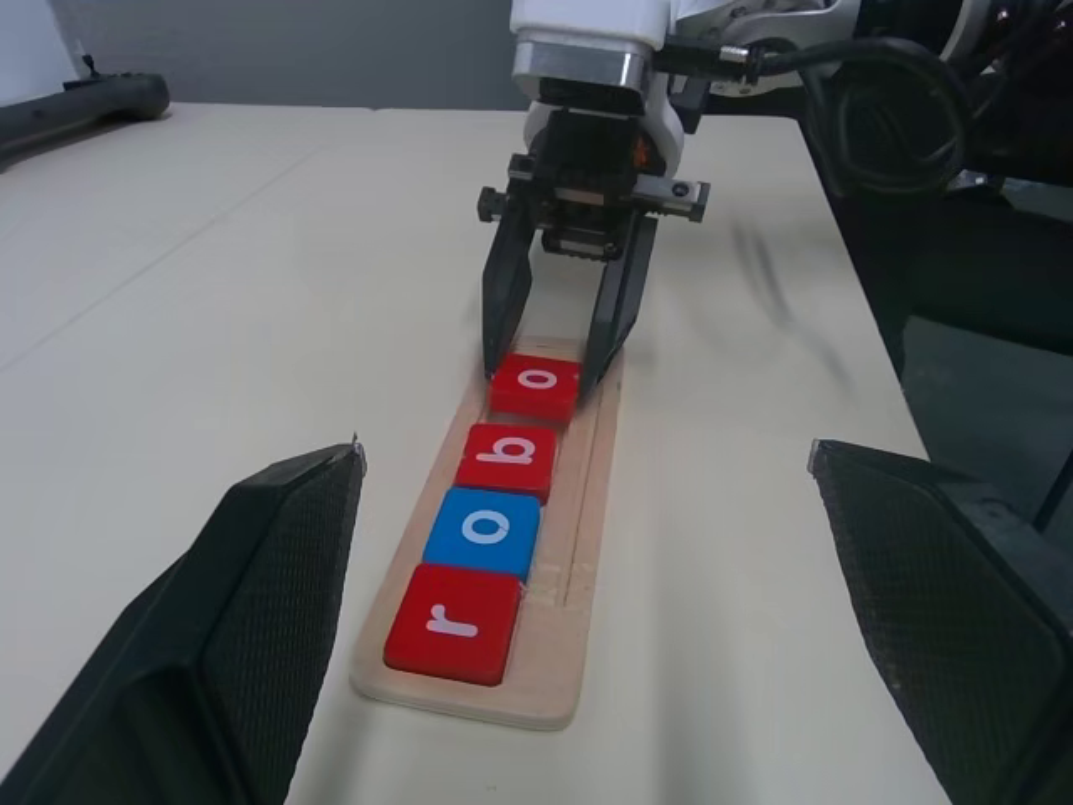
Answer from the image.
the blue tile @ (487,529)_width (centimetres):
3.0
